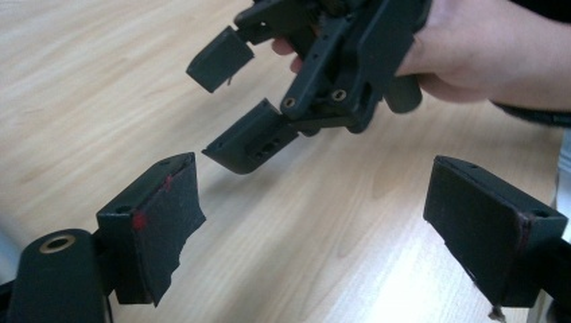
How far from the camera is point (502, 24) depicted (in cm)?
15.2

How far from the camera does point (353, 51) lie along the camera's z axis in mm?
118

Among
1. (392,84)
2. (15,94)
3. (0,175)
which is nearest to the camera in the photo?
(392,84)

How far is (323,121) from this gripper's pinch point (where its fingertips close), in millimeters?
27

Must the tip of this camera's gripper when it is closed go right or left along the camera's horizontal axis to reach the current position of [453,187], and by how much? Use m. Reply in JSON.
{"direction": "right", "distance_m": 0.040}

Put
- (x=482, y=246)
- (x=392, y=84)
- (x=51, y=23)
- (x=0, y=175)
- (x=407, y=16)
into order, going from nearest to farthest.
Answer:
(x=482, y=246) → (x=407, y=16) → (x=392, y=84) → (x=0, y=175) → (x=51, y=23)

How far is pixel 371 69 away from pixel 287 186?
0.438 feet

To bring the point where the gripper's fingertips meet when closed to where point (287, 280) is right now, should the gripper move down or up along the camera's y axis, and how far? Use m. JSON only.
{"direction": "down", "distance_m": 0.073}

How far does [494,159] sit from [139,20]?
40.7 centimetres

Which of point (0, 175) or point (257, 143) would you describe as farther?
point (0, 175)

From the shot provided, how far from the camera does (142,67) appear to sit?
297mm

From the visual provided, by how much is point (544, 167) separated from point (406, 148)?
0.133m

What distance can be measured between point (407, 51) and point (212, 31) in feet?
0.885

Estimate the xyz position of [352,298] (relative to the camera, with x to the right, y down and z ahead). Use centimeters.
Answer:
(4.5, 9.2, 19.5)

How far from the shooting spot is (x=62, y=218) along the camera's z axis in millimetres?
208

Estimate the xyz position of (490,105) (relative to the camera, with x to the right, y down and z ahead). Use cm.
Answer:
(22.0, -6.0, 31.1)

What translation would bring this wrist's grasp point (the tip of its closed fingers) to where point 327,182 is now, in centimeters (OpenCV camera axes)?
(2.5, 1.0, 12.9)

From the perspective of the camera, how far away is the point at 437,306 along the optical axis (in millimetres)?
197

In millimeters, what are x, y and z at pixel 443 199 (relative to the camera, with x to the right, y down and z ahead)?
(49, 12, 91)

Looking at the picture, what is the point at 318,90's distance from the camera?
126 millimetres

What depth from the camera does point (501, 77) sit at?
0.165 m

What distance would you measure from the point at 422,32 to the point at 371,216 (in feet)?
0.452

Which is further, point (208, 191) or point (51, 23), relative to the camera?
point (51, 23)

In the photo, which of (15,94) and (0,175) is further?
(15,94)

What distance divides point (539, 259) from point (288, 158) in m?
0.196

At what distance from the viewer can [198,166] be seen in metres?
0.241

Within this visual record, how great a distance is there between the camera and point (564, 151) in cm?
28.4
